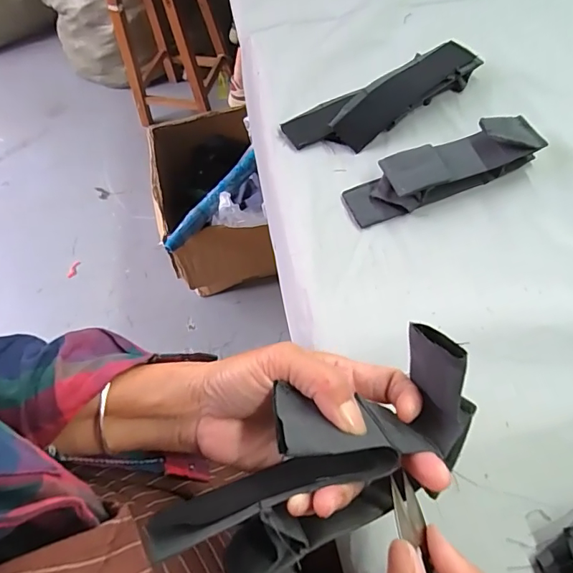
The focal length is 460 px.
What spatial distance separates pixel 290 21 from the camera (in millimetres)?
588

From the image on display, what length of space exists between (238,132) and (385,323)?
3.428 feet

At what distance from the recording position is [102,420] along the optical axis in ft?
0.915

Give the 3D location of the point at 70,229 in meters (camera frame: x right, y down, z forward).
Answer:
(-0.666, -0.180, 1.433)

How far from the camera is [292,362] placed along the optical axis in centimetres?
23.9

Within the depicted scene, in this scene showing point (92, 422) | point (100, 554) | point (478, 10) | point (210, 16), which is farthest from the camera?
point (210, 16)

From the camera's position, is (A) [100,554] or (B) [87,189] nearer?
(A) [100,554]

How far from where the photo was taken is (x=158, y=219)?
40.27 inches

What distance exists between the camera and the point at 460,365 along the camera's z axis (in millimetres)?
224

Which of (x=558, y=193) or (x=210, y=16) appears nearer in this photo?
(x=558, y=193)

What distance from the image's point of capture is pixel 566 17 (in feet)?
1.780

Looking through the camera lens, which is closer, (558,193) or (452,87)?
(558,193)

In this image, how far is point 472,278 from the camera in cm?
37.0

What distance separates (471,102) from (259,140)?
0.240 metres

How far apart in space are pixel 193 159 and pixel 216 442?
45.36 inches

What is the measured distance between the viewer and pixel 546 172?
0.426m

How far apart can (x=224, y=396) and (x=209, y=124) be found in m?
1.129

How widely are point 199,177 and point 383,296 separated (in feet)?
3.477

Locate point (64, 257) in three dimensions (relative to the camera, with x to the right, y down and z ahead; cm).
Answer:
(-66.6, -8.9, 140.1)

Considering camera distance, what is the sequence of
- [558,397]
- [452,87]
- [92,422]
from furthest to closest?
[452,87] > [558,397] > [92,422]

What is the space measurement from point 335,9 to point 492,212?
0.371 m

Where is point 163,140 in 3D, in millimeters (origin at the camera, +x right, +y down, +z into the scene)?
(-339, -405, 1259)

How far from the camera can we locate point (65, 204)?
146.3 centimetres
